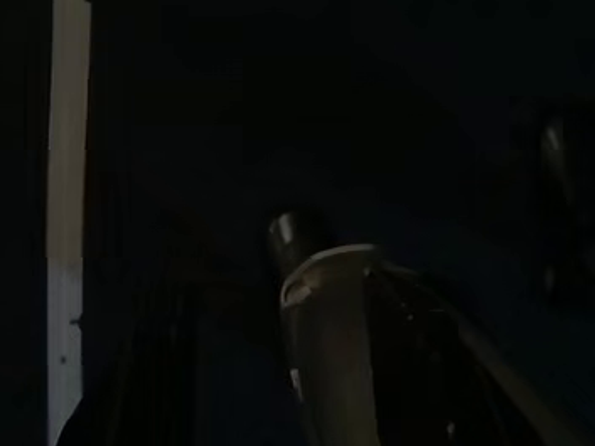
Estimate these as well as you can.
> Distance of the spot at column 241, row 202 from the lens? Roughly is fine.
64 cm
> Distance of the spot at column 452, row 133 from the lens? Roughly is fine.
65 cm
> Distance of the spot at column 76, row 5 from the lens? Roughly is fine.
60 cm
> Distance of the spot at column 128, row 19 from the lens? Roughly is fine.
61 cm
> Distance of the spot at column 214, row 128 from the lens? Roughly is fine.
63 cm
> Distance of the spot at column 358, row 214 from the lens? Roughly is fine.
65 cm
